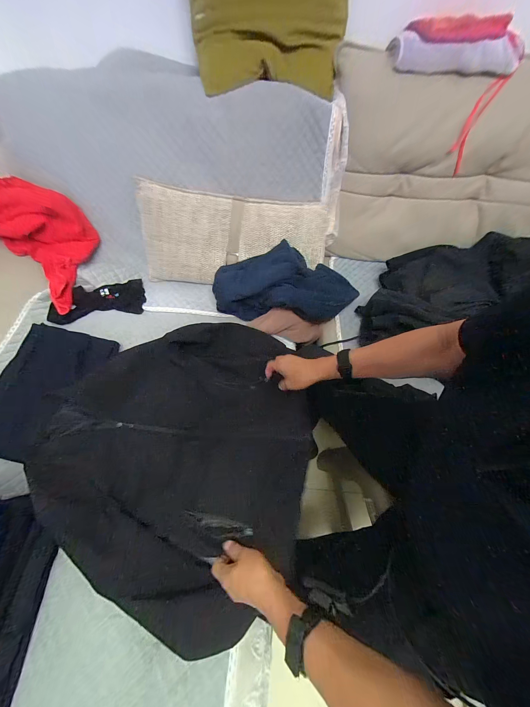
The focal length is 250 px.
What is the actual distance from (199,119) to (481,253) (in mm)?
971

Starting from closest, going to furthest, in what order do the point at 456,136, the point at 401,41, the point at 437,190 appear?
the point at 401,41 < the point at 456,136 < the point at 437,190

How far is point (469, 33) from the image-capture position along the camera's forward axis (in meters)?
0.659

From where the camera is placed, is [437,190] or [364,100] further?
[437,190]

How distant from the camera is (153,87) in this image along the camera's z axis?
700 millimetres

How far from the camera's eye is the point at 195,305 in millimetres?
851

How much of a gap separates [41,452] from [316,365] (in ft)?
2.228

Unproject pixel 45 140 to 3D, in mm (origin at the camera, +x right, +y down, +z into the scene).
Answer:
(-670, -650, 751)

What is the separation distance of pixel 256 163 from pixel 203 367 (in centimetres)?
65.8

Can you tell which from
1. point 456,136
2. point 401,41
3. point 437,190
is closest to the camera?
point 401,41

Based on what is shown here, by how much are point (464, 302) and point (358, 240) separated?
0.432m

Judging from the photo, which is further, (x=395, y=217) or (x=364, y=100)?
(x=395, y=217)

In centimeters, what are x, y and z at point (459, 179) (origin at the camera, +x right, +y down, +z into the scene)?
(63.2, -56.5, 79.9)

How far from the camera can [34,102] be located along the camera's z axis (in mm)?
707

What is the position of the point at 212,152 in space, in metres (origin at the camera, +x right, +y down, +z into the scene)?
(-0.162, -0.621, 0.763)

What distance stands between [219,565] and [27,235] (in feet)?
3.749

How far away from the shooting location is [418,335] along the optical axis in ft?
1.371

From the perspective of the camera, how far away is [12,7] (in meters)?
0.683

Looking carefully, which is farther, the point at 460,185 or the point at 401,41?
the point at 460,185

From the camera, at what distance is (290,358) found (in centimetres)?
57.2

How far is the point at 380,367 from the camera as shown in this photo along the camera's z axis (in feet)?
1.492

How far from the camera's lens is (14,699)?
1.503 feet

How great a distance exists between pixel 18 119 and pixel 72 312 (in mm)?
574
